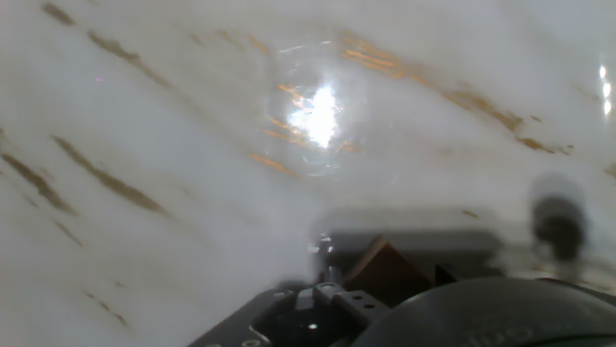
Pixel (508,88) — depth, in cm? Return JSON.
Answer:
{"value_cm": 22.6}
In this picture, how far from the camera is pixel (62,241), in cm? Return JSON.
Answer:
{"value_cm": 23.3}
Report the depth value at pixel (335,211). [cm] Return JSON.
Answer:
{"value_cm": 22.8}
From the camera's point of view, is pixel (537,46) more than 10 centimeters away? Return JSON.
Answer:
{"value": true}
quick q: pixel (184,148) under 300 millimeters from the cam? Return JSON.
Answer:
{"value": true}
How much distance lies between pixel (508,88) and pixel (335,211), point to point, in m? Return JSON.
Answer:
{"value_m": 0.110}
